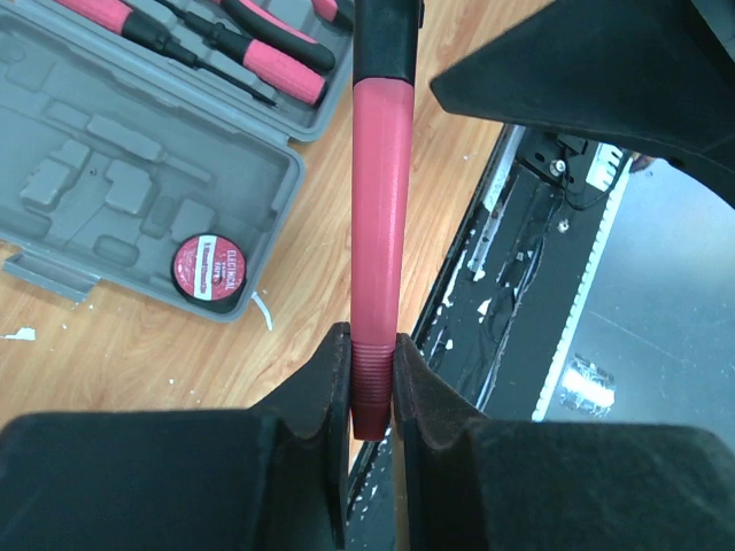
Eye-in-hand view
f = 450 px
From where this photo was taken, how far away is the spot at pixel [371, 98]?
Roughly 10.5 centimeters.

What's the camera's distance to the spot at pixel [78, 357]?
Roughly 26.9 centimeters.

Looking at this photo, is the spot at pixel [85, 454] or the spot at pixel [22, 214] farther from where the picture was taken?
The spot at pixel [22, 214].

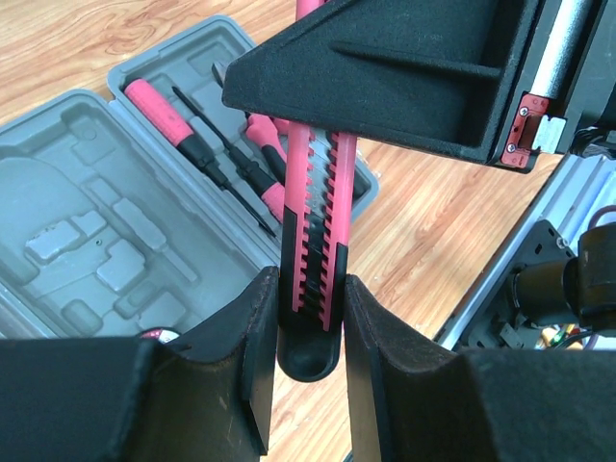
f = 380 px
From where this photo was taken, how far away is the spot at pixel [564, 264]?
Roughly 34.2 centimeters.

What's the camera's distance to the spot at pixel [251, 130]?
Roughly 29.8 centimeters.

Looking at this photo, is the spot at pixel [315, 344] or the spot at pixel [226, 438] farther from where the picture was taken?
The spot at pixel [315, 344].

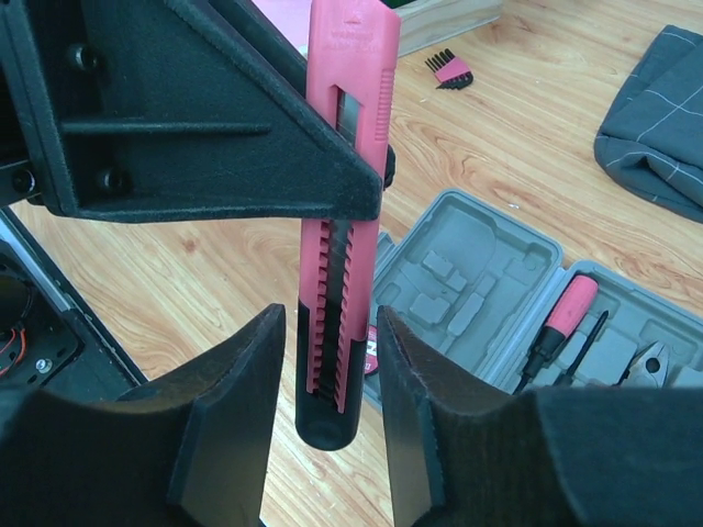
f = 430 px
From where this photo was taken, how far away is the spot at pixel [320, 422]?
Roughly 15.3 centimeters.

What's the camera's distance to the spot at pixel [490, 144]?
Roughly 44.3 centimeters.

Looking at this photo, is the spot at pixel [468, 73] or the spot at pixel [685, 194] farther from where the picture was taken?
The spot at pixel [468, 73].

